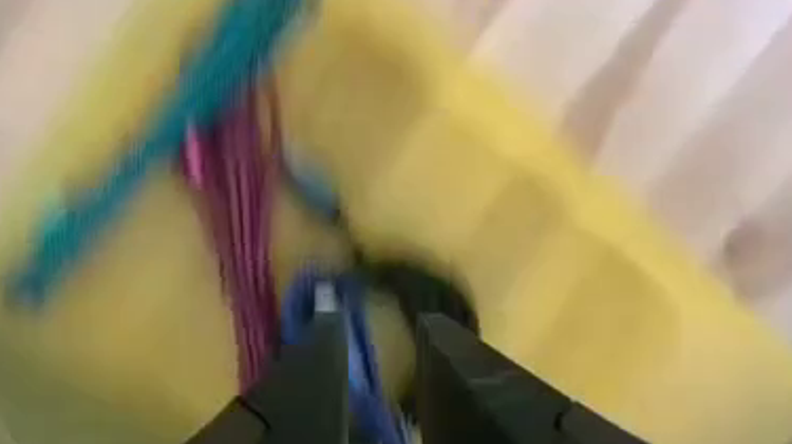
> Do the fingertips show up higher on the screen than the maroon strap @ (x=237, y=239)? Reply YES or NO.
NO.
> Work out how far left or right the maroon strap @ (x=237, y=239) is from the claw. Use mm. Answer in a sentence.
For the fingers to line up with the maroon strap @ (x=237, y=239), the hand should shift 42 mm left.
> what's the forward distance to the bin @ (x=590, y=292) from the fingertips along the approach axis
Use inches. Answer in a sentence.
Ignoring sideways offset, the bin @ (x=590, y=292) is ahead of the fingertips along the tool axis by 6.4 in.
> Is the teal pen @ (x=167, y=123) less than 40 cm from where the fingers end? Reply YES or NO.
YES
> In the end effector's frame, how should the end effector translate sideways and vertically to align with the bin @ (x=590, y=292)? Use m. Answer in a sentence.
Aligning the claw with the bin @ (x=590, y=292) in gripper coordinates takes 0.102 m right and 0.069 m down.
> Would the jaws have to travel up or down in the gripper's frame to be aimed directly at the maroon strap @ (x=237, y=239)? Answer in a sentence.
To aim directly at the maroon strap @ (x=237, y=239), the end effector must shift, in its own frame, down.
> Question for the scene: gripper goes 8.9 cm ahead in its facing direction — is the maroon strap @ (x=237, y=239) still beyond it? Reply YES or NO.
YES
